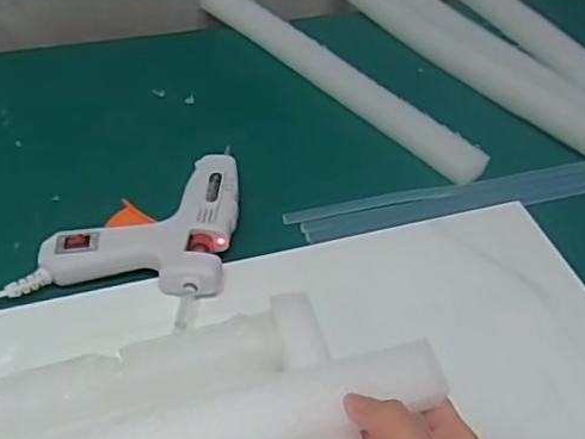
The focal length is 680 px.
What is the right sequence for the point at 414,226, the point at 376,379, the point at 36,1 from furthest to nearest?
1. the point at 36,1
2. the point at 414,226
3. the point at 376,379

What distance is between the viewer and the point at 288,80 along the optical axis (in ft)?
1.903

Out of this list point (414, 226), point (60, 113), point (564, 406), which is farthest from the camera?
point (60, 113)

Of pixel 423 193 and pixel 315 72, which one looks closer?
pixel 423 193

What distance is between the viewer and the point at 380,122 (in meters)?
0.549

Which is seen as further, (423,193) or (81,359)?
(423,193)

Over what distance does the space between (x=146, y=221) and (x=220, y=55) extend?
214mm

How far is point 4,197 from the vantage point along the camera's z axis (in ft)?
1.544

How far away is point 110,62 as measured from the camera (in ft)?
1.902

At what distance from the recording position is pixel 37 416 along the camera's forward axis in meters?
0.300

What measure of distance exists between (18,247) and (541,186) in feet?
1.237

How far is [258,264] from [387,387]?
0.491ft

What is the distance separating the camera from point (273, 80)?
0.578m

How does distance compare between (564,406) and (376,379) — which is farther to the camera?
(564,406)

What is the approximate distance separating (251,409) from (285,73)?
0.356 m

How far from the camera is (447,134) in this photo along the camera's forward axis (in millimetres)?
530

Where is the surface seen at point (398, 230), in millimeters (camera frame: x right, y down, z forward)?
(73, 8, 468)

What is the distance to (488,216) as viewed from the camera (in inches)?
18.99

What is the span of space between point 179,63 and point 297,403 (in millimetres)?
367

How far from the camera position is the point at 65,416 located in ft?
0.976

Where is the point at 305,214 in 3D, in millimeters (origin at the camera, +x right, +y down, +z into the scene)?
(9, -4, 480)

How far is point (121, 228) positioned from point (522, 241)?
0.268 metres

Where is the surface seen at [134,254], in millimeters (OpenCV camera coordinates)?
(-96, 22, 417)
